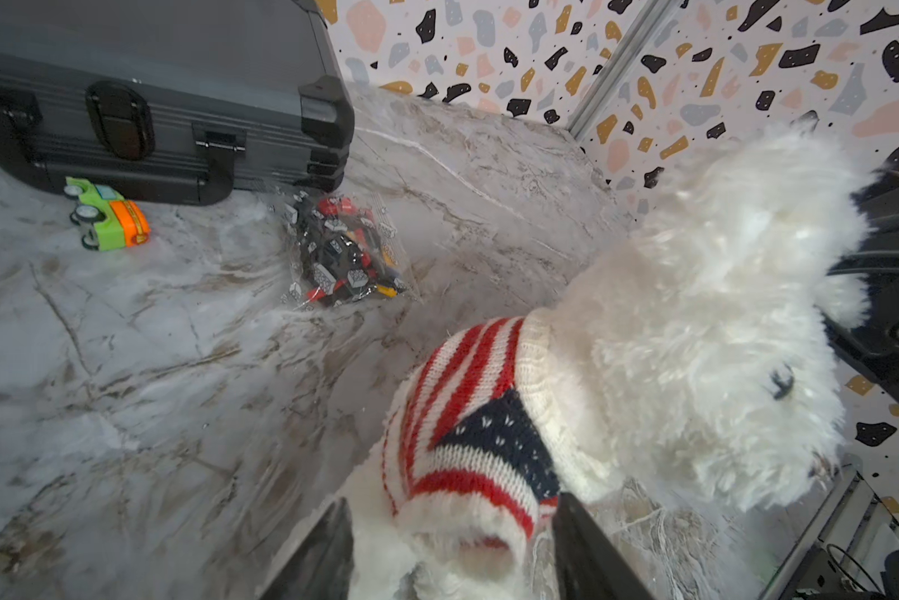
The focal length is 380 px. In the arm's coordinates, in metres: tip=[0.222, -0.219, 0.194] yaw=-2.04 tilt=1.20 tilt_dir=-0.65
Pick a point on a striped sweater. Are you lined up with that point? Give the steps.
Striped sweater: pixel (468, 473)
Going straight down, the gripper lands at: (314, 593)
Error right in the picture ≈ 0.017 m
Error up in the picture ≈ 0.019 m
Picture right, in the arm's axes = (cos(yaw), sin(yaw)) = (cos(-2.04), sin(-2.04)) = (-0.452, -0.892)
Picture up, in the arm's axes = (-sin(yaw), cos(yaw)) = (0.892, -0.452)
Move = error right × picture right + error up × picture up = 0.017 × (-0.452, -0.892) + 0.019 × (0.892, -0.452) = (0.009, -0.024) m
New position = tip + move = (0.222, -0.219) + (0.009, -0.024) = (0.231, -0.243) m
Length of the move = √(0.009² + (-0.024)²) = 0.026 m
Lined up (within 0.02 m)? 0.026 ≥ 0.02, so no
